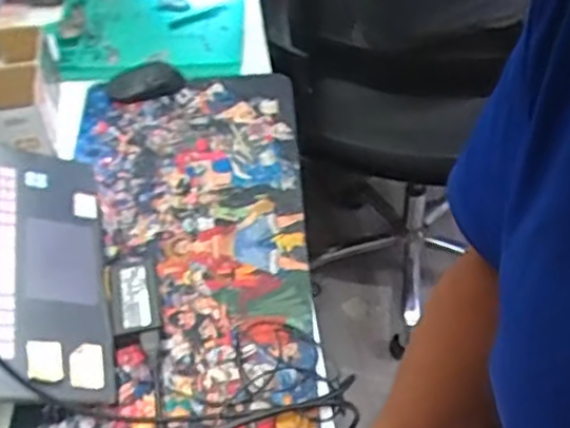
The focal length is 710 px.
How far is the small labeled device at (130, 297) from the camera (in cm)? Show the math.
Edges: (128, 260), (138, 332)
Actual size: about 7.7 cm
Size in the image = sqrt((138 - 128)^2 + (332 - 260)^2) = 73 px
Distance = focal length * actual size / size in the image = 710 * 7.7 / 73 = 74.9 cm
